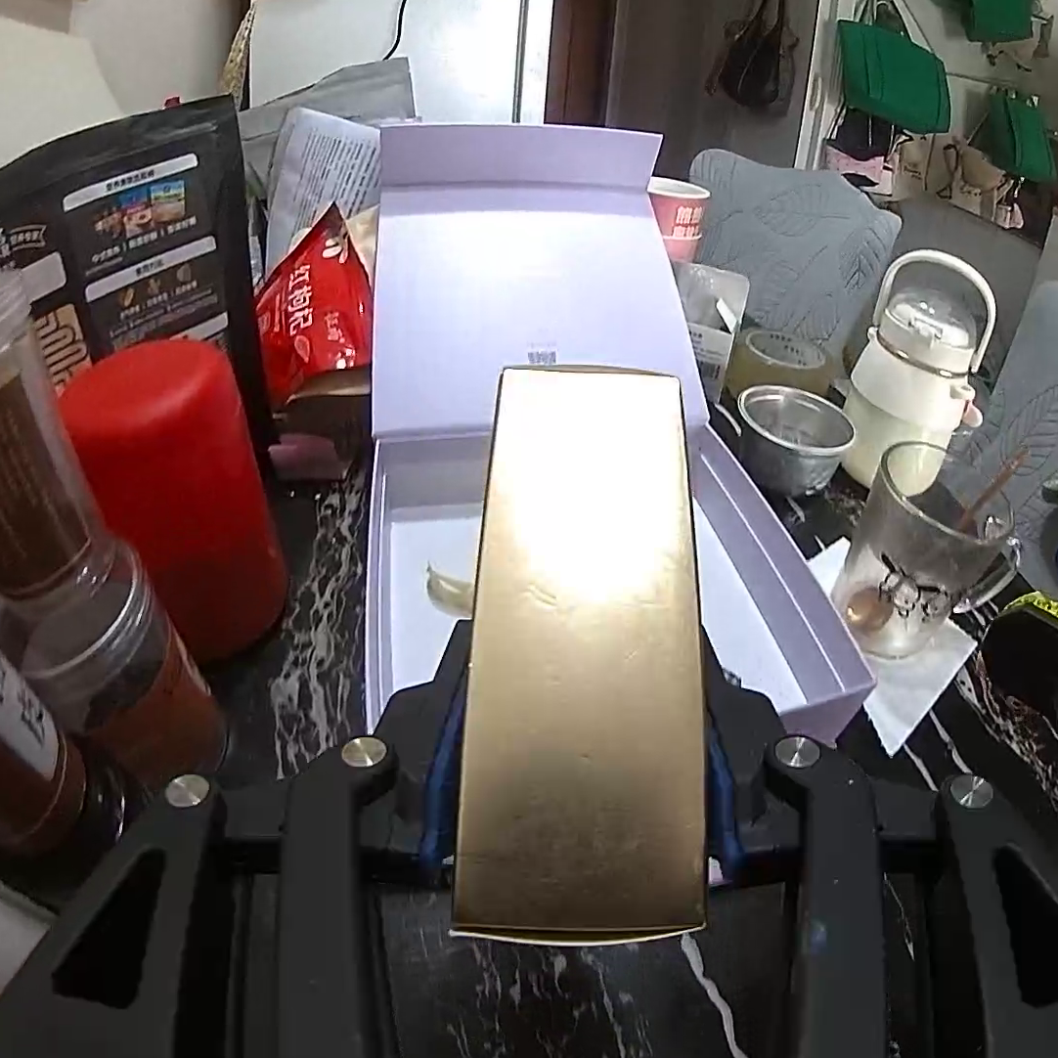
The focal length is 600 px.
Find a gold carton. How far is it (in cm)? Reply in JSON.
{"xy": [584, 749], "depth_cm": 7.9}
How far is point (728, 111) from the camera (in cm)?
221.2
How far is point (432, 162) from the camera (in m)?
0.41
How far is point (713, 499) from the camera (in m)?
0.39
